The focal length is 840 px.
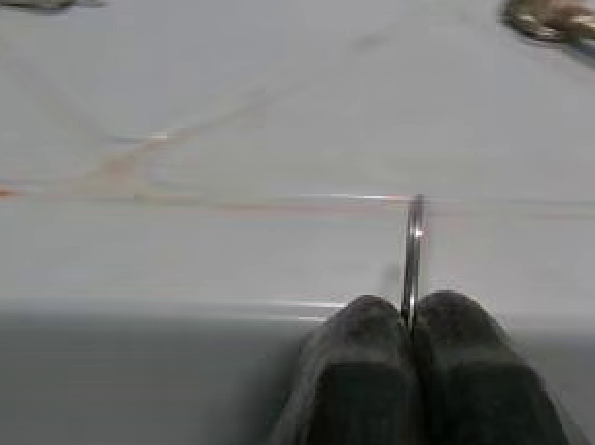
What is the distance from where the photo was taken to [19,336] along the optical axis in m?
0.12

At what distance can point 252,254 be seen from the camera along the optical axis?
12.9 cm

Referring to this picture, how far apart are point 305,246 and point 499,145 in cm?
5.7

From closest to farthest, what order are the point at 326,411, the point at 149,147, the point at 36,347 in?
1. the point at 326,411
2. the point at 36,347
3. the point at 149,147

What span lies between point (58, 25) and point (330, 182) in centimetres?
9.1

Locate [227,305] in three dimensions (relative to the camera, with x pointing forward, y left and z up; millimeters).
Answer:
(118, 10, -12)

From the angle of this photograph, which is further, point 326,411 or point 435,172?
point 435,172

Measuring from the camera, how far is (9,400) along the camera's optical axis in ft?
0.40

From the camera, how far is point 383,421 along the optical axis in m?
0.07

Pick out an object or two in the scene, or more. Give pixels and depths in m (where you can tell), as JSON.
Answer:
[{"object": "thin metal wire", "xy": [412, 250]}, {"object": "small key", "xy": [573, 15], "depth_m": 0.209}]

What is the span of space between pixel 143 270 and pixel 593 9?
15.5 cm

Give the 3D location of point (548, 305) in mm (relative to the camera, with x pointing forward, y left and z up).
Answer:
(120, -37, -12)

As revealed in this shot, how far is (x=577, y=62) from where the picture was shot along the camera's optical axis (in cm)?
19.9

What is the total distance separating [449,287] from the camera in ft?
0.40

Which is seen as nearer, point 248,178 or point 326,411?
point 326,411

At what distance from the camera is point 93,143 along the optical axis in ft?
0.53

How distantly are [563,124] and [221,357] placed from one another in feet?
0.32

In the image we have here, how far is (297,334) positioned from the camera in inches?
4.54
